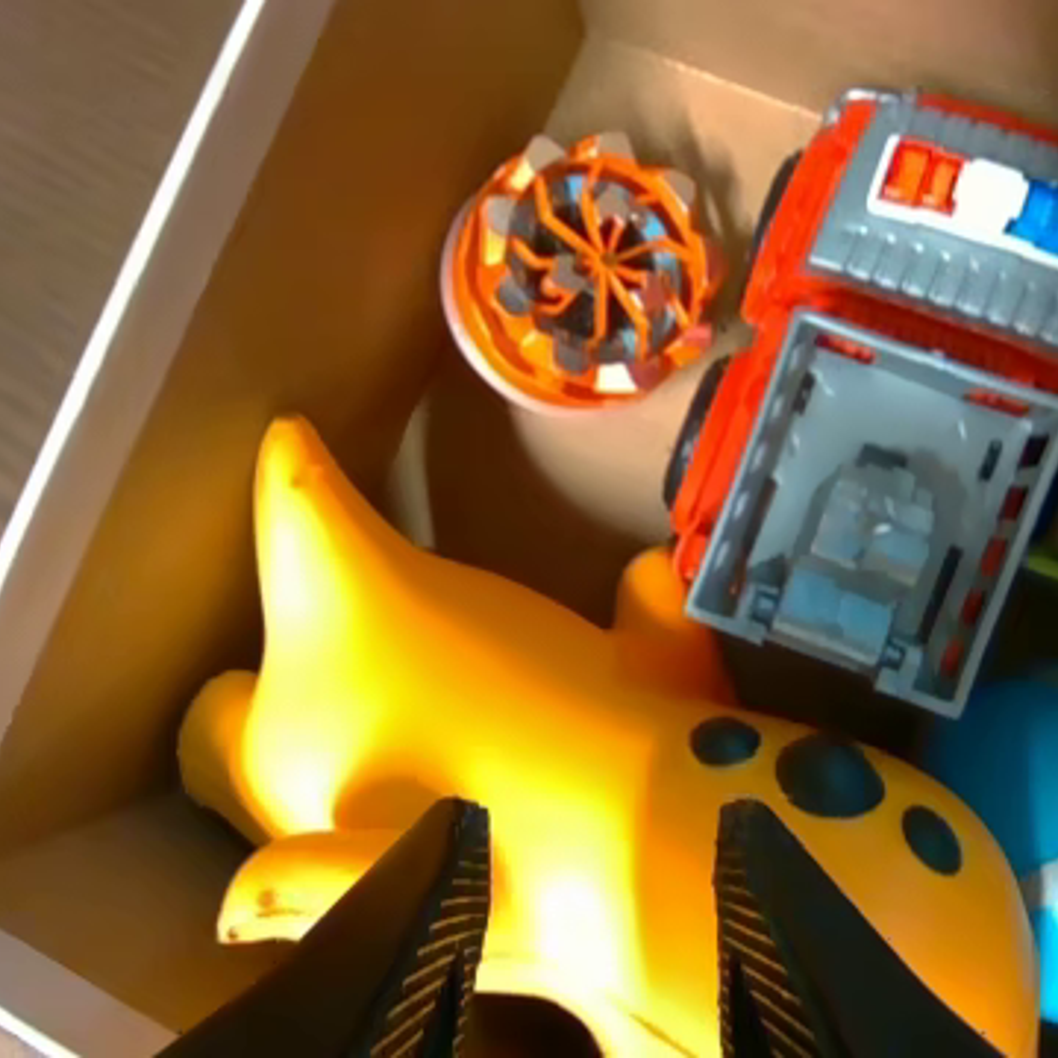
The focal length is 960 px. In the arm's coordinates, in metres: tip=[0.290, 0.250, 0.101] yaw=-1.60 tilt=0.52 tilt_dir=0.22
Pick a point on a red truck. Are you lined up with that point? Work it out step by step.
Red truck: pixel (900, 442)
Going straight down, the gripper lands at: (630, 807)
Error right in the picture: about 0.037 m
Error up in the picture: about 0.049 m
Picture right, in the arm's axes = (cos(yaw), sin(yaw)) = (cos(-1.60), sin(-1.60)) = (-0.029, -1.000)
Picture up, in the arm's axes = (-sin(yaw), cos(yaw)) = (1.000, -0.029)
Move = error right * picture right + error up * picture up = 0.037 * (-0.029, -1.000) + 0.049 * (1.000, -0.029) = (0.048, -0.038) m
Goal = tip + move = (0.290, 0.250) + (0.048, -0.038) = (0.338, 0.212) m
Distance to move = sqrt(0.048^2 + (-0.038)^2) = 0.061 m
Lined up (within 0.02 m)? 0.061 >= 0.02, so no
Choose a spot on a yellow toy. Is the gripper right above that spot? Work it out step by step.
Yellow toy: pixel (518, 706)
Going straight down, the gripper lands at: (630, 807)
Error right in the picture: about -0.017 m
Error up in the picture: about 0.012 m
Picture right, in the arm's axes = (cos(yaw), sin(yaw)) = (cos(-1.60), sin(-1.60)) = (-0.029, -1.000)
Picture up, in the arm's axes = (-sin(yaw), cos(yaw)) = (1.000, -0.029)
Move = error right * picture right + error up * picture up = -0.017 * (-0.029, -1.000) + 0.012 * (1.000, -0.029) = (0.012, 0.017) m
Goal = tip + move = (0.290, 0.250) + (0.012, 0.017) = (0.302, 0.267) m
Distance to move = sqrt(0.012^2 + 0.017^2) = 0.021 m
Lined up (within 0.02 m)? 0.021 >= 0.02, so no
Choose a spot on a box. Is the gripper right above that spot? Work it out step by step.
Box: pixel (148, 530)
Going straight down, the gripper lands at: (630, 807)
Error right in the picture: about -0.069 m
Error up in the picture: about 0.038 m
Picture right, in the arm's axes = (cos(yaw), sin(yaw)) = (cos(-1.60), sin(-1.60)) = (-0.029, -1.000)
Picture up, in the arm's axes = (-sin(yaw), cos(yaw)) = (1.000, -0.029)
Move = error right * picture right + error up * picture up = -0.069 * (-0.029, -1.000) + 0.038 * (1.000, -0.029) = (0.040, 0.068) m
Goal = tip + move = (0.290, 0.250) + (0.040, 0.068) = (0.330, 0.318) m
Distance to move = sqrt(0.040^2 + 0.068^2) = 0.079 m
Lined up (within 0.02 m)? 0.079 >= 0.02, so no
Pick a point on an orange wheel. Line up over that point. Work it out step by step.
Orange wheel: pixel (583, 271)
Going straight down, the gripper lands at: (630, 807)
Error right in the picture: about -0.014 m
Error up in the picture: about 0.089 m
Picture right, in the arm's axes = (cos(yaw), sin(yaw)) = (cos(-1.60), sin(-1.60)) = (-0.029, -1.000)
Picture up, in the arm's axes = (-sin(yaw), cos(yaw)) = (1.000, -0.029)
Move = error right * picture right + error up * picture up = -0.014 * (-0.029, -1.000) + 0.089 * (1.000, -0.029) = (0.089, 0.011) m
Goal = tip + move = (0.290, 0.250) + (0.089, 0.011) = (0.379, 0.261) m
Distance to move = sqrt(0.089^2 + 0.011^2) = 0.090 m
Lined up before the move (within 0.02 m)? 0.090 >= 0.02, so no
